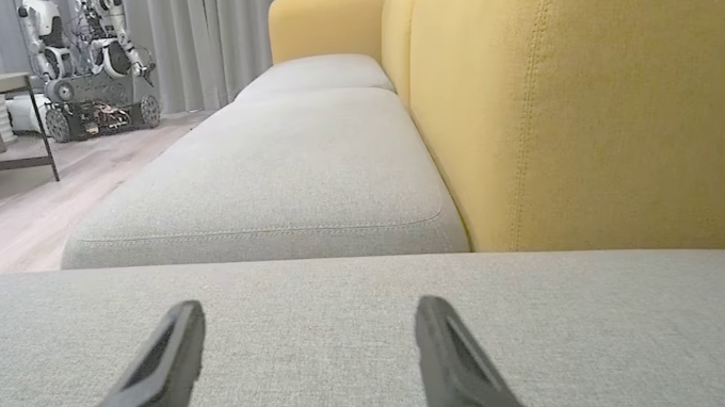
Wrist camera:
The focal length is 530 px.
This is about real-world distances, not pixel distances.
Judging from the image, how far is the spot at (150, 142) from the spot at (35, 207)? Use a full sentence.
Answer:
From the spot at (150, 142) to the spot at (35, 207) it is 1.08 metres.
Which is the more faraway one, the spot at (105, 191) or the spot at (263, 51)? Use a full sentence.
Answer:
Between the spot at (105, 191) and the spot at (263, 51), the one lying at greater depth is the spot at (263, 51).
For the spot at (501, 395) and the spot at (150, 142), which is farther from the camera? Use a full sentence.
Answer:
Given the spot at (501, 395) and the spot at (150, 142), the farther one from the lens is the spot at (150, 142).
